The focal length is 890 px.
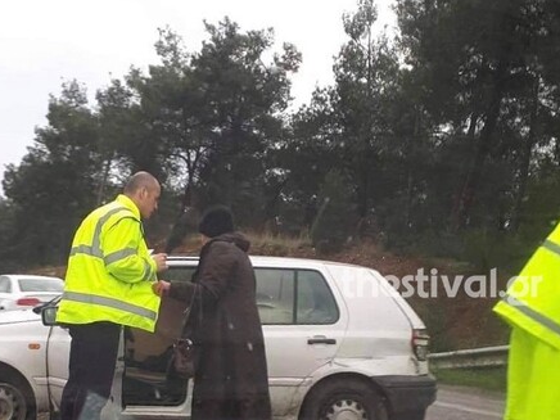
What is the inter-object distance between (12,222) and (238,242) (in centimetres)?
197

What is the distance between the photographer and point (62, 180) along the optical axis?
6.39m

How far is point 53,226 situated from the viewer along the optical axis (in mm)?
6244

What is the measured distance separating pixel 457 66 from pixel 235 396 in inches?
108

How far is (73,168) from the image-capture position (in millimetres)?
6371

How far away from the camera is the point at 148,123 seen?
19.9ft

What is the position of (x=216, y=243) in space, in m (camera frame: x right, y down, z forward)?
(-0.38, 0.20, 5.37)

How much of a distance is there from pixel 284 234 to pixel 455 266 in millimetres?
1176

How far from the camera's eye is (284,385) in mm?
5886

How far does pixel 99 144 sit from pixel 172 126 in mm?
580

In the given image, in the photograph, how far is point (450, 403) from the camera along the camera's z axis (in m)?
6.24

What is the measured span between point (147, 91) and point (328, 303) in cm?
191

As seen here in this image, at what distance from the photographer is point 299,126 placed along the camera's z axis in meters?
6.05

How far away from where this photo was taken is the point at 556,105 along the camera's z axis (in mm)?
5878

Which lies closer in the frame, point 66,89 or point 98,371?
point 98,371

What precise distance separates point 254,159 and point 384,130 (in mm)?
901

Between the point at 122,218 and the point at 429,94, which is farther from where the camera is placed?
the point at 429,94

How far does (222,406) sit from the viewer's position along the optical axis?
17.4 feet

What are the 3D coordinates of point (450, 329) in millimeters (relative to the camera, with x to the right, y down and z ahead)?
(1126, 791, 5963)

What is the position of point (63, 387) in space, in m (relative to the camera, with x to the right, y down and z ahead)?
(-1.41, 1.15, 5.76)
